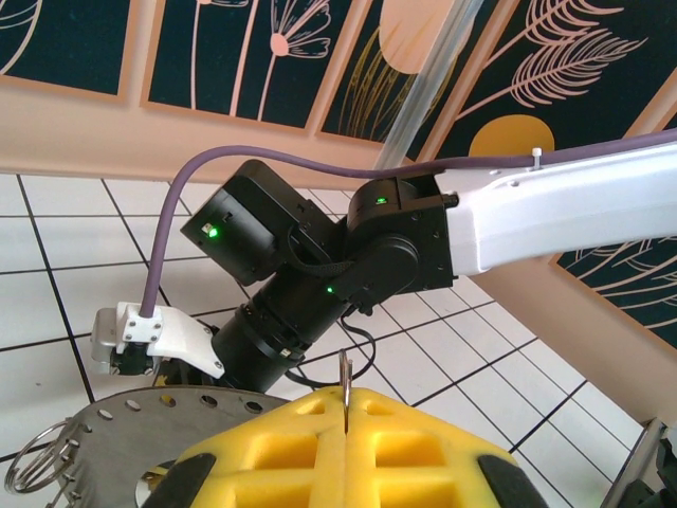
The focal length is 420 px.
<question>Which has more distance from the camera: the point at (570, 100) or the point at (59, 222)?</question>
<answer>point at (570, 100)</answer>
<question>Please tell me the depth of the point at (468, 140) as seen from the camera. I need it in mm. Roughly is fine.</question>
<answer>904</answer>
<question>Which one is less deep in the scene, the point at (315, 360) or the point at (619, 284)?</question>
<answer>point at (315, 360)</answer>
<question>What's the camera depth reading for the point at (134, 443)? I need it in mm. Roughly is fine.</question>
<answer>198</answer>
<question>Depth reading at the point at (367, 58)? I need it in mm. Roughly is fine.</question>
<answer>827</answer>
